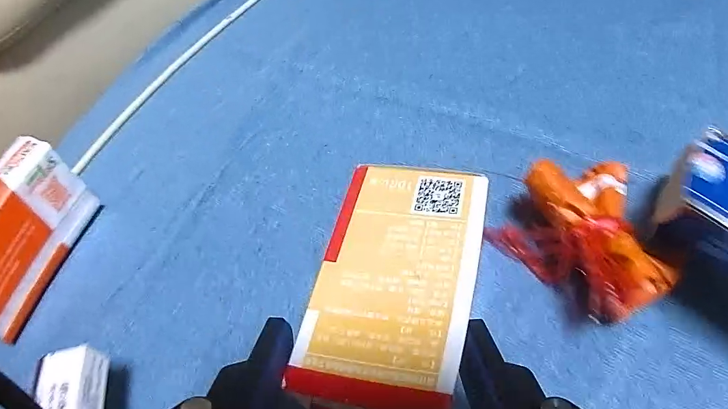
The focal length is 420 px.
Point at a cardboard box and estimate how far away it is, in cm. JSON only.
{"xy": [376, 356], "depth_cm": 10.9}
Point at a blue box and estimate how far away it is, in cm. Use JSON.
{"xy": [725, 205], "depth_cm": 9.6}
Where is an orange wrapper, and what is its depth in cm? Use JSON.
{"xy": [589, 239], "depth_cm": 13.2}
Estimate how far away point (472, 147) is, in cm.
21.0
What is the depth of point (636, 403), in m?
0.114
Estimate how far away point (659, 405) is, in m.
0.110
